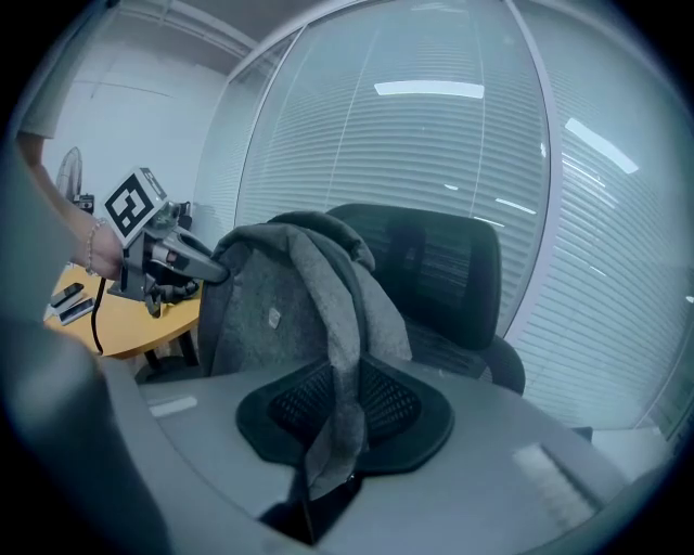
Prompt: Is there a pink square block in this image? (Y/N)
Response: N

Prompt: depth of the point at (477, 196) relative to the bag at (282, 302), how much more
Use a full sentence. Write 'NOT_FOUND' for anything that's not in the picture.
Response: The depth gap between the bag at (282, 302) and the farther point at (477, 196) is 11.9 cm.

